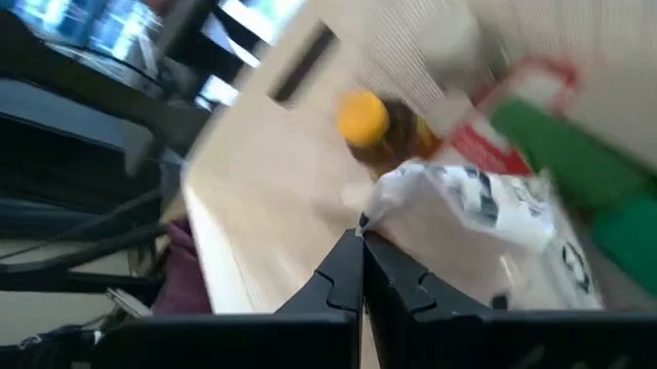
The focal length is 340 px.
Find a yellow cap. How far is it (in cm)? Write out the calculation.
Pixel: (363, 123)
Endpoints: (363, 91), (363, 146)
Apparent span = 146 − 91 = 55 px
Actual span ≈ 5.0 cm
Distance = focal length × actual span ÷ apparent span = 340 × 5.0 ÷ 55 = 30.9 cm
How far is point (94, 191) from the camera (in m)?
2.549
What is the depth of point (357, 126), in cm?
30.4
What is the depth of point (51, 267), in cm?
57.7
